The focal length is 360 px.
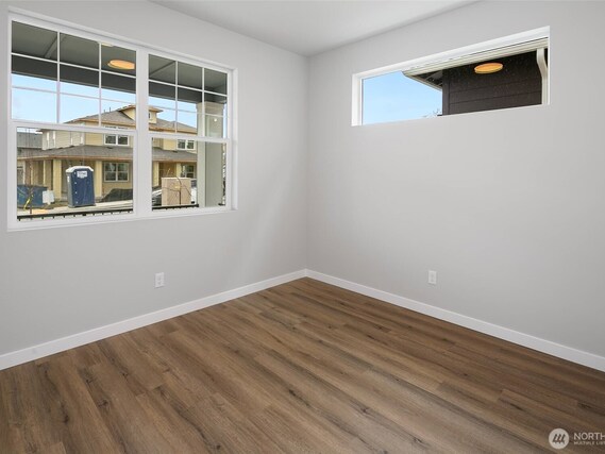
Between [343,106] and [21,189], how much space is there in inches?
125

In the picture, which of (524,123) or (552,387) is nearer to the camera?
(552,387)

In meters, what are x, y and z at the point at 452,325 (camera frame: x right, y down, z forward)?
(1.38, 0.91, 3.32)

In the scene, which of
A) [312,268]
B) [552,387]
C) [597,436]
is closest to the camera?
[597,436]

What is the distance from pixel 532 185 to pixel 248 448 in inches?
107

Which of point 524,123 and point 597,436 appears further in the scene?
point 524,123

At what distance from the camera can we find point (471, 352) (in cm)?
282

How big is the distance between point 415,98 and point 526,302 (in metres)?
2.15

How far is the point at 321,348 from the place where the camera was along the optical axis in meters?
2.90

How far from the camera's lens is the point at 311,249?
189 inches

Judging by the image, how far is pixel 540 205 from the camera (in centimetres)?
280

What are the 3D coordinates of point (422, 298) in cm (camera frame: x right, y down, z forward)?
(120, 71, 362)

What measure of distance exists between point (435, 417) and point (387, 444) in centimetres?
39

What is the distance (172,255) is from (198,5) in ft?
7.39

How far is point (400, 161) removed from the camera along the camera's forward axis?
3.73 meters

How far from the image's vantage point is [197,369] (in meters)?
2.56

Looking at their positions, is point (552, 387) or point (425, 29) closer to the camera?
point (552, 387)

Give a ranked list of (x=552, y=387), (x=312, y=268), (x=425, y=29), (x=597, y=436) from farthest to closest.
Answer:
(x=312, y=268)
(x=425, y=29)
(x=552, y=387)
(x=597, y=436)

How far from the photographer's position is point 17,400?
7.24ft

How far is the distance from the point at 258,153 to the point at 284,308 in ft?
5.76

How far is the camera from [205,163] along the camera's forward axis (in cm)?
379

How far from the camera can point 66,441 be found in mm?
1874

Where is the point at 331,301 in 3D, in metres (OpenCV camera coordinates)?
(0.31, 0.81, 3.96)
